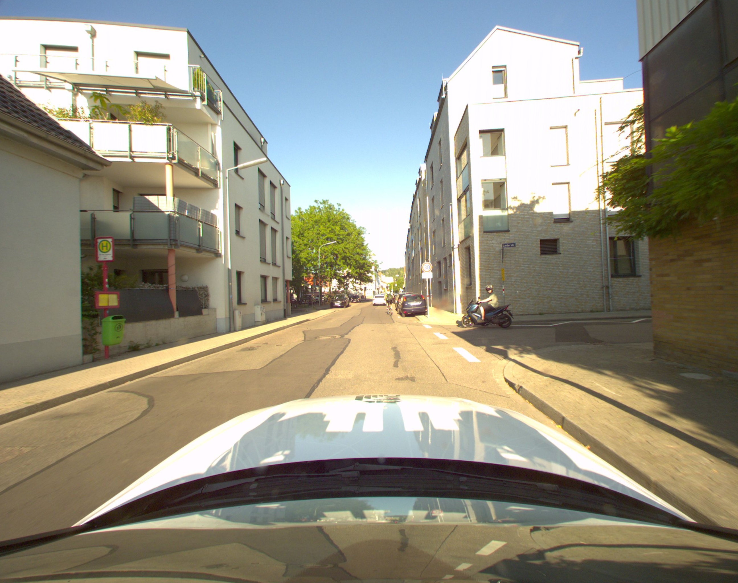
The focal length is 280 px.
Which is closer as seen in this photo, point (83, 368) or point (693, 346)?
point (693, 346)

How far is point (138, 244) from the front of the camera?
9260 mm

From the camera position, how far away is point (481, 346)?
709cm

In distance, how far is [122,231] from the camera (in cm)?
914

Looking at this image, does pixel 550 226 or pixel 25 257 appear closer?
pixel 25 257

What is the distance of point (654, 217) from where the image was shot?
4485 mm

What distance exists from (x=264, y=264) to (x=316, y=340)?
31.1 feet

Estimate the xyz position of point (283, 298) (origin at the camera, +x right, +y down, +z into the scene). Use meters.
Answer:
(-6.31, 0.60, 19.21)

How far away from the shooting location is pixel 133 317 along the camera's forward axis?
26.7 ft

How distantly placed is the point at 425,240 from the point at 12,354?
28163 millimetres

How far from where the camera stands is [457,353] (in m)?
6.38

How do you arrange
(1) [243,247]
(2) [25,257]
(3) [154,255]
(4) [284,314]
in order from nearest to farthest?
(2) [25,257], (3) [154,255], (1) [243,247], (4) [284,314]

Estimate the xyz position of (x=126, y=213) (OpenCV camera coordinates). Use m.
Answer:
(-8.30, -2.52, 9.25)

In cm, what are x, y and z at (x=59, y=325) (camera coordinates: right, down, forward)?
(-688, 77, 603)

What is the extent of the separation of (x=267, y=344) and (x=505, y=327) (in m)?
8.66

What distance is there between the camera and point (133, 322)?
26.6 ft

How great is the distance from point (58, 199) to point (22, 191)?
1.90 ft

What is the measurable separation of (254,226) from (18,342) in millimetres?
10571

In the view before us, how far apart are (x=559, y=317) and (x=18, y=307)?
17.2m

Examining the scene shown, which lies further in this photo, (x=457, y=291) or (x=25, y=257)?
(x=457, y=291)

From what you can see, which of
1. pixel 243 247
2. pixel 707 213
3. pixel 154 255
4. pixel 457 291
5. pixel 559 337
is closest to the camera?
pixel 707 213

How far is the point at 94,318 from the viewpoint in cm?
702

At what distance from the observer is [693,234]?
4.28 metres
